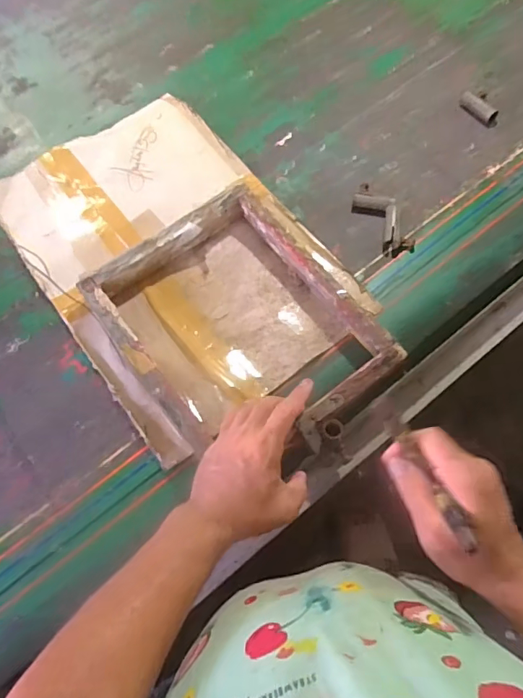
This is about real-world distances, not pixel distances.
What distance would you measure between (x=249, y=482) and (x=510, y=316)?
42.0cm

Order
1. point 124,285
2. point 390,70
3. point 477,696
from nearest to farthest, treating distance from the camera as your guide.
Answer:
1. point 477,696
2. point 124,285
3. point 390,70

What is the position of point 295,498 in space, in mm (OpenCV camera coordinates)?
(33, 147, 473)

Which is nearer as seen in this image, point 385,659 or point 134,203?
point 385,659

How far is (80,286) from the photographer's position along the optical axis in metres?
0.619

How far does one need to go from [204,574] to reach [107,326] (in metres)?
0.317

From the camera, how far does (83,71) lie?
87.3 centimetres

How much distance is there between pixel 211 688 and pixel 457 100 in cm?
85.7

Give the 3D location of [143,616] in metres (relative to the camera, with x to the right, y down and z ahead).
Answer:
(-0.090, 0.205, 0.370)

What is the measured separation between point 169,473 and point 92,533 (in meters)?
0.106

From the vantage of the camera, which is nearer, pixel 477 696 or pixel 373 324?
pixel 477 696

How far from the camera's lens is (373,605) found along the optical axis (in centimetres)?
35.1

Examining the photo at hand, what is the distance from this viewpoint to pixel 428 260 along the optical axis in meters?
0.675

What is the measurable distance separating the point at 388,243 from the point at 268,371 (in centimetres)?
25.1

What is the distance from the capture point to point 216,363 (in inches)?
24.19

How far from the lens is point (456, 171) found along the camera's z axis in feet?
2.386

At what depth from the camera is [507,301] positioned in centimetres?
64.4

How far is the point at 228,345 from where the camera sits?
24.63 inches

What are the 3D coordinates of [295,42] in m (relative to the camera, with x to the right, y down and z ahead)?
(0.061, -0.547, 0.863)

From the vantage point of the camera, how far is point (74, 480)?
57.3 cm

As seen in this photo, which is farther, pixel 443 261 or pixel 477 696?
pixel 443 261

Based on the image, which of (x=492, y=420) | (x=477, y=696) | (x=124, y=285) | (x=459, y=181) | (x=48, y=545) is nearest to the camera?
(x=477, y=696)

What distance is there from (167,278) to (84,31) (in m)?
0.600
